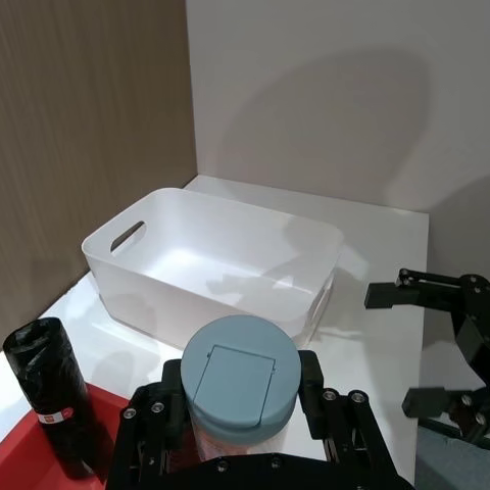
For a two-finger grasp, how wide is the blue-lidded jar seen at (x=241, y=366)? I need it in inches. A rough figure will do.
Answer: Roughly 2 inches.
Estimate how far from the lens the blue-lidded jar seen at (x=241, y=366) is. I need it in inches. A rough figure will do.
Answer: The depth is 7 inches.
